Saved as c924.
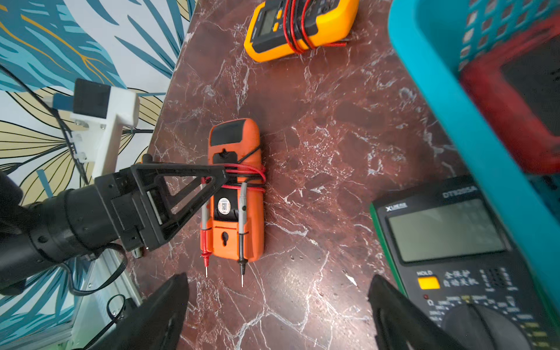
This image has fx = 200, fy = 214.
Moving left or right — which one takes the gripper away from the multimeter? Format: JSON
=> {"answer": "left"}
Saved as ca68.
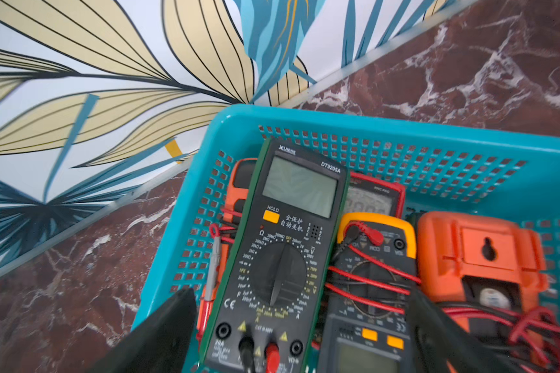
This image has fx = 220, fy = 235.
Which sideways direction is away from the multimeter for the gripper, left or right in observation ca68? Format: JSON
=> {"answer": "left"}
